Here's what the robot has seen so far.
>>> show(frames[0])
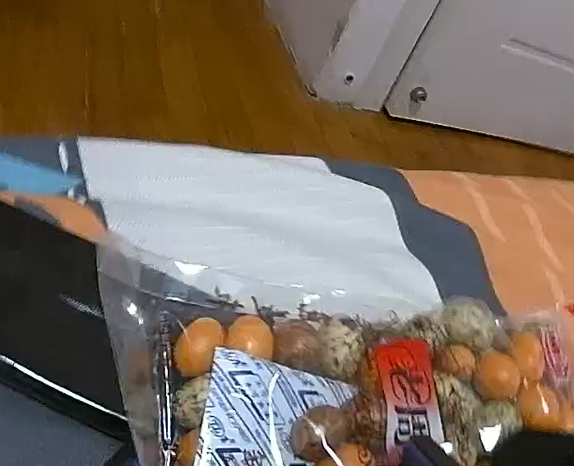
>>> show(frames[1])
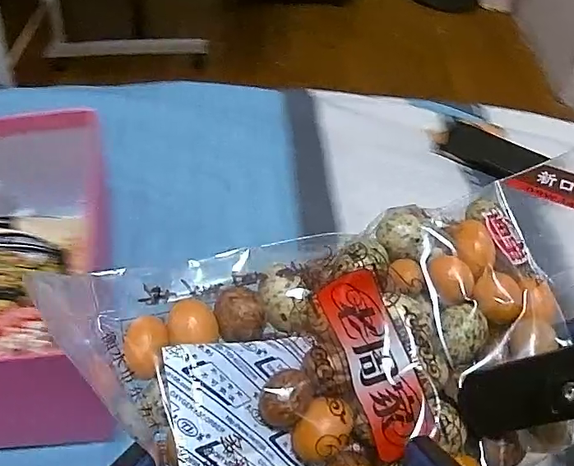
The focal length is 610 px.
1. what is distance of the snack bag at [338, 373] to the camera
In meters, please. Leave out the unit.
0.174
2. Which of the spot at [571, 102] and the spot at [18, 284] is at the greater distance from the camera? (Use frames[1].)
spot at [571, 102]
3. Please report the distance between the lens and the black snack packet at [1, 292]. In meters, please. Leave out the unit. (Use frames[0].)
0.173
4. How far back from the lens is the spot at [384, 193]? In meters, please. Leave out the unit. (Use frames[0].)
0.274
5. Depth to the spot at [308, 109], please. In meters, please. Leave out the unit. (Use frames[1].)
0.607
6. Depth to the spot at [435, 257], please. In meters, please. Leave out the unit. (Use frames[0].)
0.250
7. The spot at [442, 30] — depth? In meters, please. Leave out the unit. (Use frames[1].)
1.619
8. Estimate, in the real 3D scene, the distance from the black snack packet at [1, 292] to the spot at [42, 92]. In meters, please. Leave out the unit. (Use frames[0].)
0.854
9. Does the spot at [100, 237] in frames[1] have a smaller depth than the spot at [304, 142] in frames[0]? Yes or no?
yes
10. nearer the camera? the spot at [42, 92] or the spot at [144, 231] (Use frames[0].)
spot at [144, 231]
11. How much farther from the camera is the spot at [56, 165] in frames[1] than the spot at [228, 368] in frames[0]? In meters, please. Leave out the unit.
0.291
